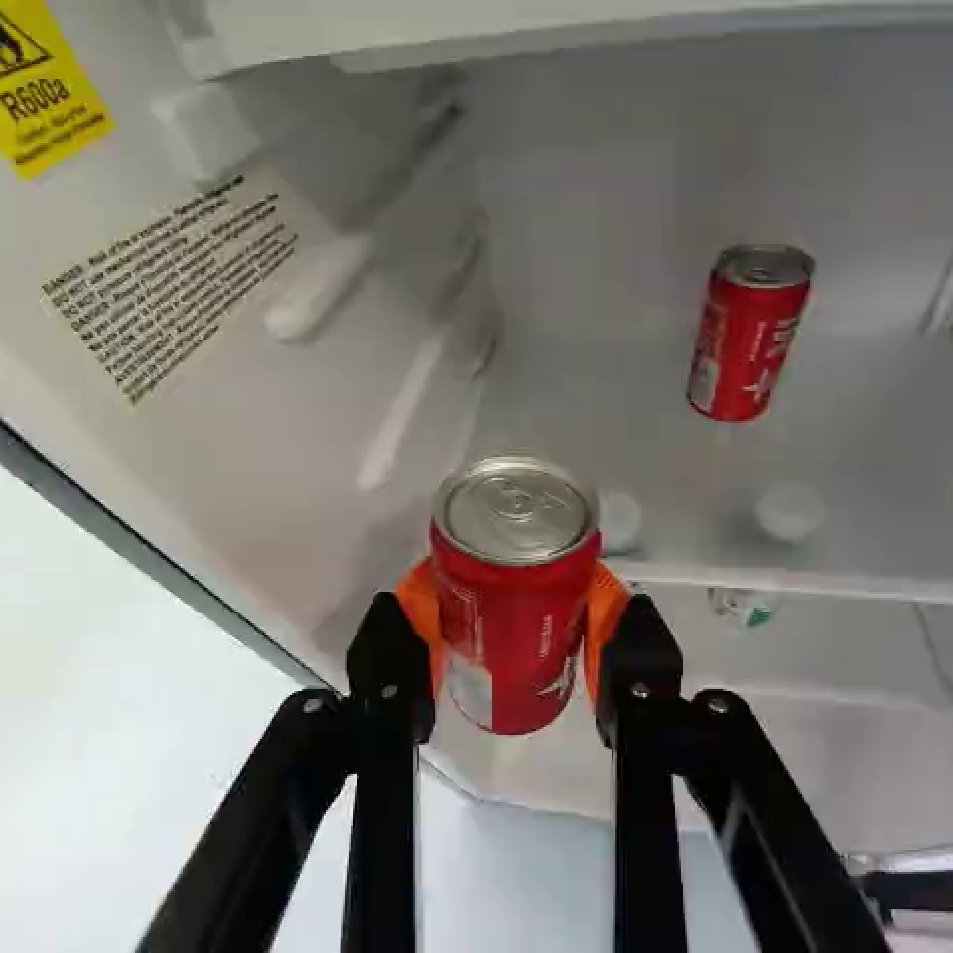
Tell me if the red can at [759, 286] is wider than 10cm.
No.
Checking: how far is the fridge from my camera right now?
15.4cm.
Tell me how far into the scene the red can at [759, 286] sits, measured from the camera.
27.5cm.
